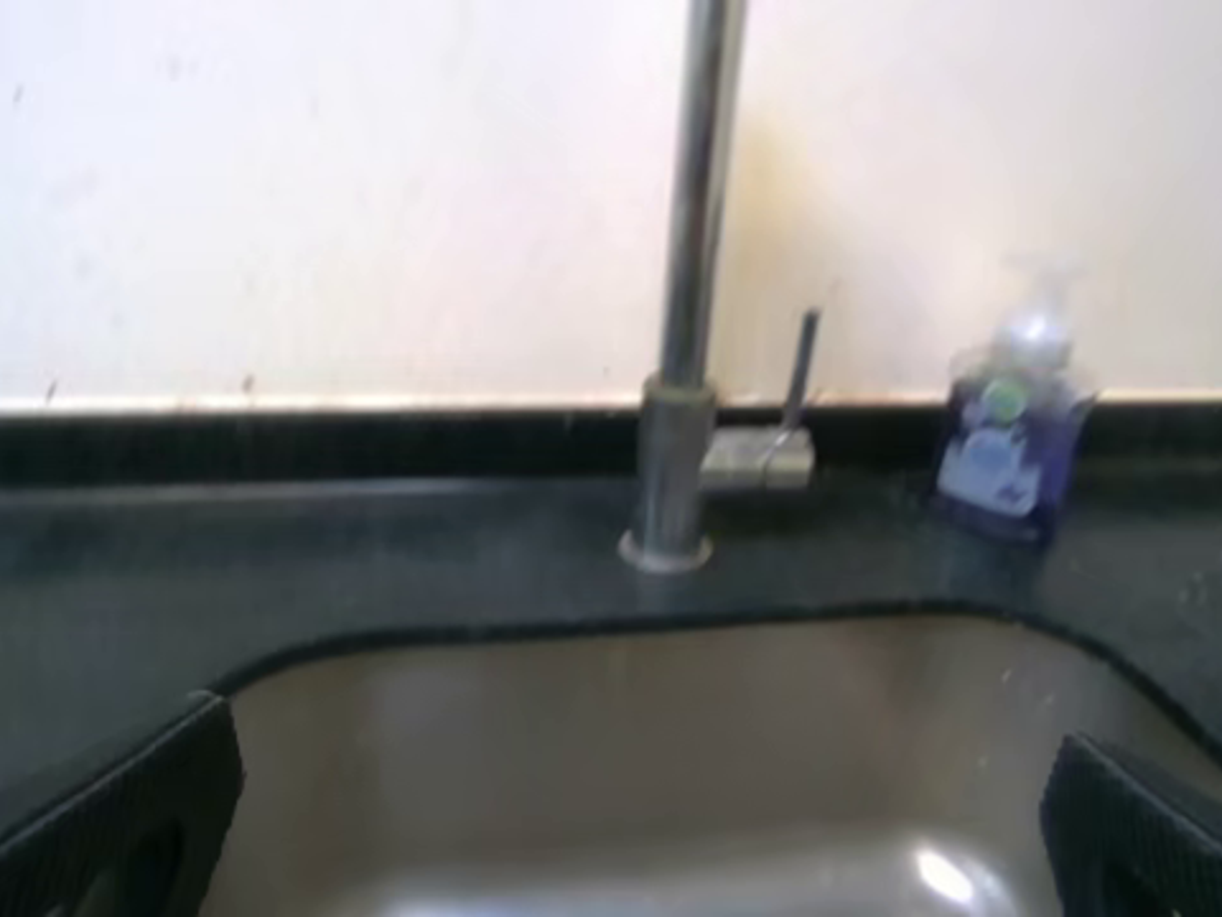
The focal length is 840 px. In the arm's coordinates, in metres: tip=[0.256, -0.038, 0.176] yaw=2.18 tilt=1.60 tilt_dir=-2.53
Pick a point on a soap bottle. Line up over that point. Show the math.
Soap bottle: pixel (1006, 408)
Going straight down, the gripper lands: below the picture
Offset right in the picture ~ 0.192 m
Offset up in the picture ~ 0.348 m
Picture right, in the arm's axes = (cos(yaw), sin(yaw)) = (cos(2.18), sin(2.18)) = (-0.572, 0.820)
Picture up, in the arm's axes = (-sin(yaw), cos(yaw)) = (-0.820, -0.572)
Move = offset right * picture right + offset up * picture up = 0.192 * (-0.572, 0.820) + 0.348 * (-0.820, -0.572) = (-0.395, -0.042) m
Goal = tip + move = (0.256, -0.038) + (-0.395, -0.042) = (-0.139, -0.080) m
Distance to move = sqrt((-0.395)**2 + (-0.042)**2) = 0.397 m
Already lined up (within 0.02 m)? 0.397 >= 0.02, so no
